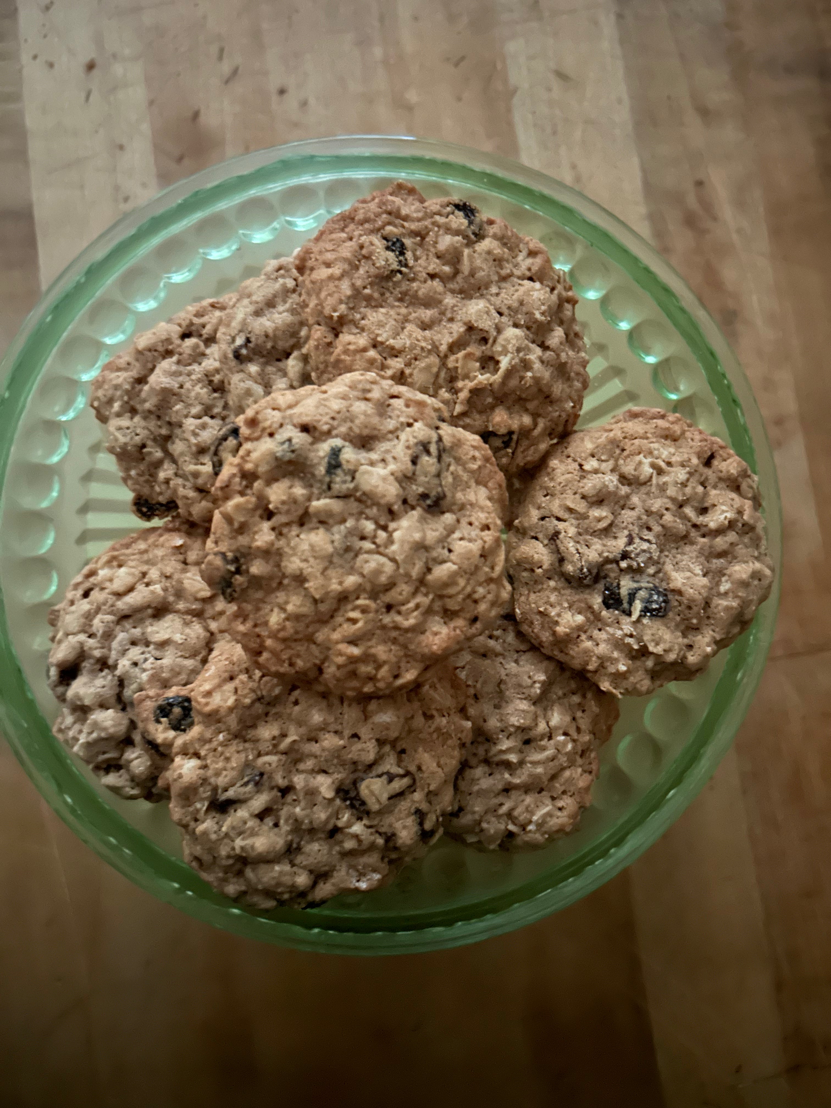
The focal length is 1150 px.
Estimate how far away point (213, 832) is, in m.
0.287
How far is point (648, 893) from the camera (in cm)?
41.8
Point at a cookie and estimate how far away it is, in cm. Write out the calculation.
Location: (306, 780)
Endpoints: (166, 777), (452, 783)
Span in pixels = √((452 − 166)² + (783 − 777)²) = 286 px
Physical span ≈ 7.2 cm
Depth = focal length × physical span ÷ span in pixels = 1150 × 7.2 ÷ 286 = 29.0 cm
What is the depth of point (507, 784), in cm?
31.1
